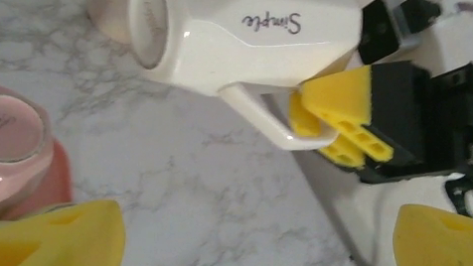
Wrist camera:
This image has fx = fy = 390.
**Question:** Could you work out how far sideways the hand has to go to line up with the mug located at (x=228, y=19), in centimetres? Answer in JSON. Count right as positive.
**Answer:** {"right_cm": -1.5}

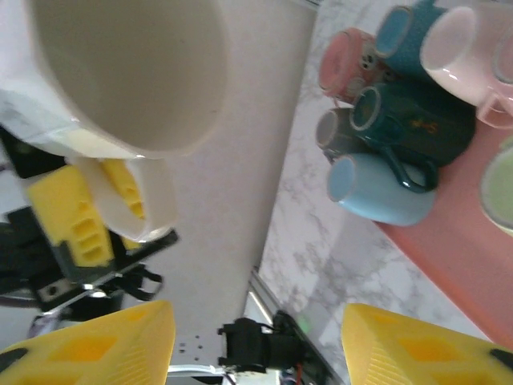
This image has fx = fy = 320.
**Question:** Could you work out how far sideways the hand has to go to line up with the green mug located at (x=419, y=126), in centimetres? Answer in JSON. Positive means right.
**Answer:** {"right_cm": 16.1}

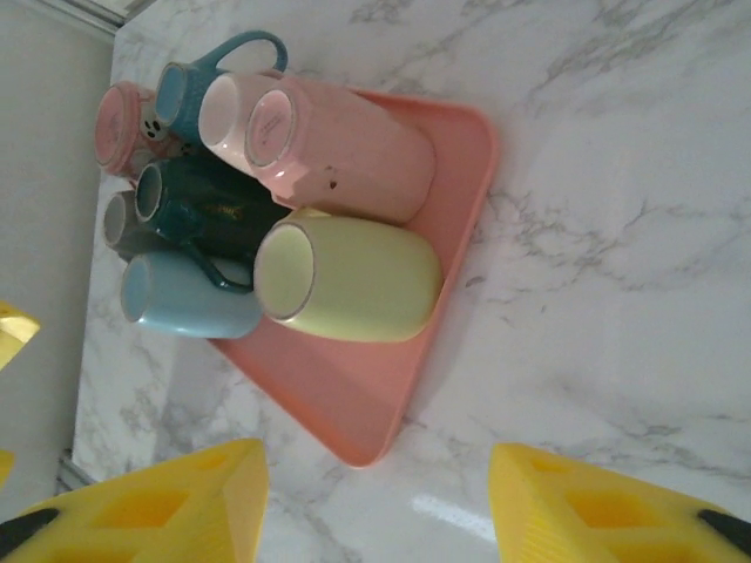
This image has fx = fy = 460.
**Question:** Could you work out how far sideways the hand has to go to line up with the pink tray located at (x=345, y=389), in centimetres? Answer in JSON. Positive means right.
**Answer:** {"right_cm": -2.6}

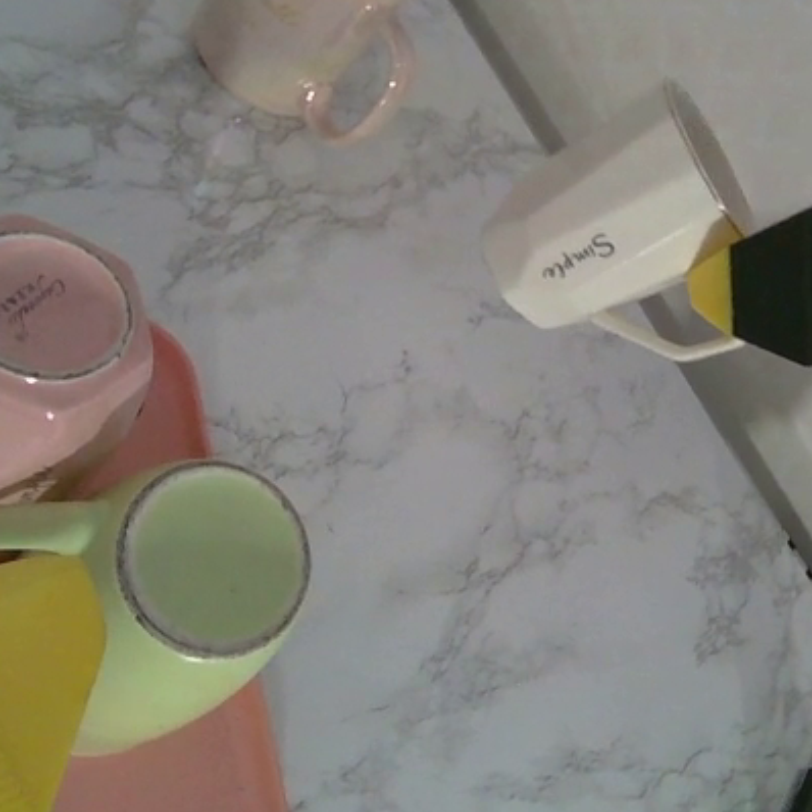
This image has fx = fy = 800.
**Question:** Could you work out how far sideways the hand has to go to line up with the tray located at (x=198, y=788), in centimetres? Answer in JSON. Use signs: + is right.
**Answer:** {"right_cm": -11.0}

